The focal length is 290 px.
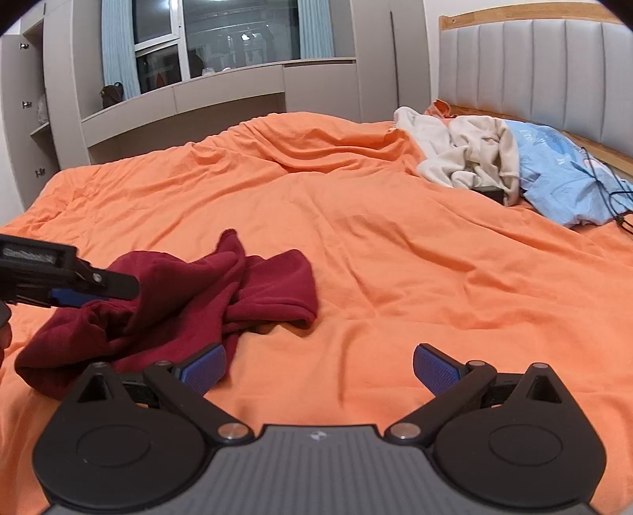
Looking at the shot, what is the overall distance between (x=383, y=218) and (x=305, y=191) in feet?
0.72

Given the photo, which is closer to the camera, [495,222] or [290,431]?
[290,431]

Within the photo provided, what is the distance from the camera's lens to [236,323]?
0.24 m

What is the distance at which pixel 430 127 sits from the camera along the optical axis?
815mm

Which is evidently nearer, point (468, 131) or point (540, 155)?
point (540, 155)

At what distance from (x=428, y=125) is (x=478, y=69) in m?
0.54

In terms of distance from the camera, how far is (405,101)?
169.8 centimetres

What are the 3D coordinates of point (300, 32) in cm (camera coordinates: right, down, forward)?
(-14.9, -183.3, 164.3)

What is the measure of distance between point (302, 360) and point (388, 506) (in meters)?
0.16

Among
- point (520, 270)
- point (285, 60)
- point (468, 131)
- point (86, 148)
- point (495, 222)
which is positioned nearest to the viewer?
point (520, 270)

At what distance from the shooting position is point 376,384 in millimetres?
177

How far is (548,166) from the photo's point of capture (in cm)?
44.3

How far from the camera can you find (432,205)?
42.9 centimetres

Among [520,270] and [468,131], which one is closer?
[520,270]

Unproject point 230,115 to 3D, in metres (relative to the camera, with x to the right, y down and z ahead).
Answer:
(-0.590, -1.041, 1.646)

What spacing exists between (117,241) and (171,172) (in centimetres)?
39.1

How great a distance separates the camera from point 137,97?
50.96 inches

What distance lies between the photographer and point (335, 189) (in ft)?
1.81

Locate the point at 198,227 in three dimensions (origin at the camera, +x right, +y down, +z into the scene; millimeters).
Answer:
(-238, -95, 534)

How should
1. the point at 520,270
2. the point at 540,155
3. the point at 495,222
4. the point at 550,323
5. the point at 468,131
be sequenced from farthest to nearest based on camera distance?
the point at 468,131 → the point at 540,155 → the point at 495,222 → the point at 520,270 → the point at 550,323

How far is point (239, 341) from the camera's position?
0.22m

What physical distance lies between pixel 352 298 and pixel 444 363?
0.764 feet

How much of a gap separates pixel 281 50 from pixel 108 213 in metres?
2.16
